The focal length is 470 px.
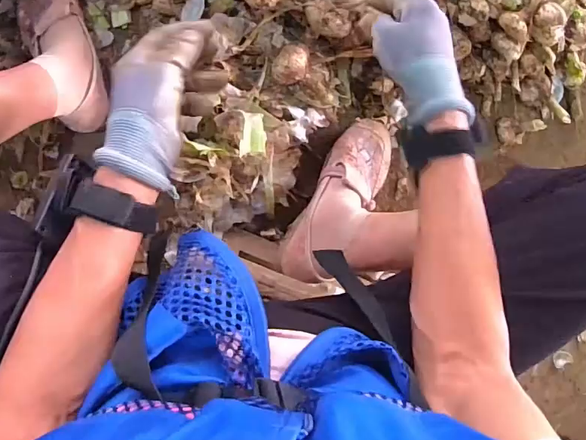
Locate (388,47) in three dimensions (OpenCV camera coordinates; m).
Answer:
(0.079, -0.135, 0.350)

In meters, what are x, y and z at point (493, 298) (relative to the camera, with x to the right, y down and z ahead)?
(0.151, 0.059, 0.325)

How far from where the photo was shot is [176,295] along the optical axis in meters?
0.290

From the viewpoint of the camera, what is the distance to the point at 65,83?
1.543 ft

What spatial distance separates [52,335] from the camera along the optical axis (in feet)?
0.900

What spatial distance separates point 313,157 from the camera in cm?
63.3

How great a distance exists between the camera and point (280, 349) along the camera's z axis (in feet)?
1.040

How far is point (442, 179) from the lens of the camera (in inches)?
13.53

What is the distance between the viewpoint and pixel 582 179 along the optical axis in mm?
362

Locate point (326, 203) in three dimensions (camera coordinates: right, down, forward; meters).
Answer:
(0.040, -0.020, 0.557)

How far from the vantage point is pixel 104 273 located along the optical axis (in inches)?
11.75

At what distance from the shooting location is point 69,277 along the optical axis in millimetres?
286
